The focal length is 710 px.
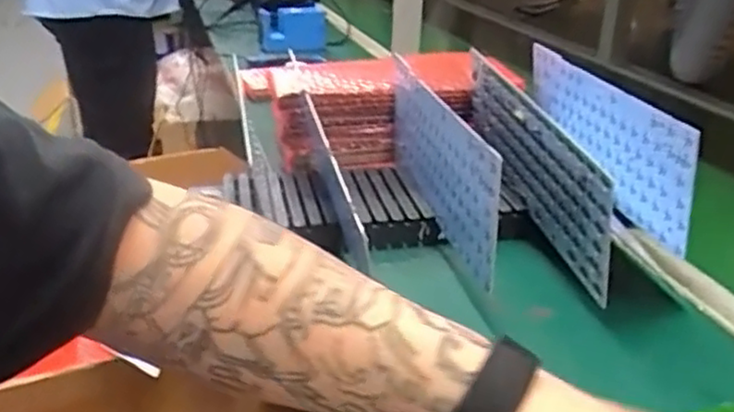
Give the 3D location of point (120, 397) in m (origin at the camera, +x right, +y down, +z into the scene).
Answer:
(-0.267, 0.208, 0.767)

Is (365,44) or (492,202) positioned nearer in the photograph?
(492,202)

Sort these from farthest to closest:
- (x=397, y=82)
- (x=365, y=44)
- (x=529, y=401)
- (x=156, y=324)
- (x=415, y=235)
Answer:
(x=365, y=44) > (x=397, y=82) > (x=415, y=235) > (x=156, y=324) > (x=529, y=401)

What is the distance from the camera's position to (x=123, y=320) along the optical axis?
33.5 centimetres

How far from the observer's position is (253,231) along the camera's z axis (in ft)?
1.111

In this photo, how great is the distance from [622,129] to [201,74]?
1636 millimetres

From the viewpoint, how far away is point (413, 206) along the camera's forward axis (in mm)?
685

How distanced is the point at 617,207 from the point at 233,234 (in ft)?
1.547

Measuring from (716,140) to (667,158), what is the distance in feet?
1.641

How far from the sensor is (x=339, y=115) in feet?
2.642

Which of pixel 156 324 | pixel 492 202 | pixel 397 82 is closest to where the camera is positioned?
pixel 156 324

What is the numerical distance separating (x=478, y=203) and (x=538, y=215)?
134 mm

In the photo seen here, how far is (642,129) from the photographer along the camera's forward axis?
0.635 meters

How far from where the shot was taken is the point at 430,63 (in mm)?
970

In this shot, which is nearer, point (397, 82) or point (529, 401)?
point (529, 401)

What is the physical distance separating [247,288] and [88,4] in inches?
56.85

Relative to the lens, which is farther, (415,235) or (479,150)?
(415,235)

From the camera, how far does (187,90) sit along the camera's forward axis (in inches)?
85.33

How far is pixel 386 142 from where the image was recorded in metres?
0.815

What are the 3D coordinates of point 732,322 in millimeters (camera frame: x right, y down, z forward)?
(299, 96, 579)

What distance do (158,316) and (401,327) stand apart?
0.113 m

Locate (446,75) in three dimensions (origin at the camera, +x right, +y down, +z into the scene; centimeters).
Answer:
(10.3, -17.0, 91.9)

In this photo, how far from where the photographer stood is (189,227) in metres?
0.336
